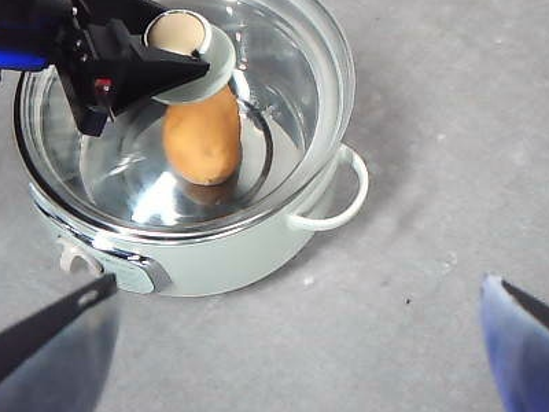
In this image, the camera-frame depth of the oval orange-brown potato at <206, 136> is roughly 47.4 centimeters.
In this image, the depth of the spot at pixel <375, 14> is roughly 65.1 centimeters.
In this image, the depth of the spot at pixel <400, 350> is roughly 50.9 centimeters.
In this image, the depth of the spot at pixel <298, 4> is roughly 47.4 centimeters.
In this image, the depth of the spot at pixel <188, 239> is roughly 40.8 centimeters.
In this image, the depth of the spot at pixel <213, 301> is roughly 52.8 centimeters.
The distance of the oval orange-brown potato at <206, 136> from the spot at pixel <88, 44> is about 13.3 centimeters.
